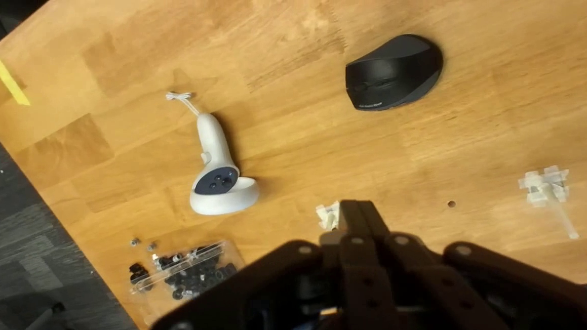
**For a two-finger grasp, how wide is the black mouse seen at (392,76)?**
Best guess: 66 millimetres.

